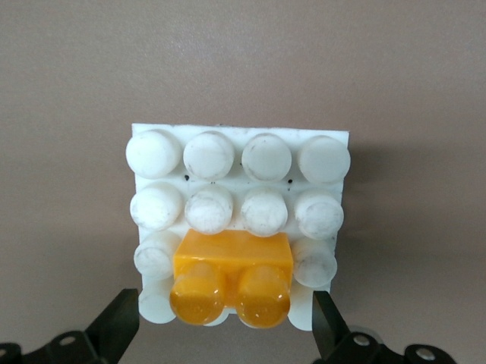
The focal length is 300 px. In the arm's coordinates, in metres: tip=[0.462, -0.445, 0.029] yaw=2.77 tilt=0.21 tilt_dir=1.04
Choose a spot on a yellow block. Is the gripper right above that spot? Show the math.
Yellow block: pixel (232, 277)
Where the gripper would land: (226, 296)
Error right in the picture ≈ 0.004 m
Error up in the picture ≈ 0.015 m
Picture right, in the arm's axes = (cos(yaw), sin(yaw)) = (cos(2.77), sin(2.77)) = (-0.932, 0.363)
Picture up, in the arm's axes = (-sin(yaw), cos(yaw)) = (-0.363, -0.932)
Move = error right × picture right + error up × picture up = 0.004 × (-0.932, 0.363) + 0.015 × (-0.363, -0.932) = (-0.009, -0.013) m
New position = tip + move = (0.462, -0.445) + (-0.009, -0.013) = (0.453, -0.458) m
Distance to move = √((-0.009)² + (-0.013)²) = 0.016 m
Lined up (within 0.02 m)? 0.016 < 0.02, so yes
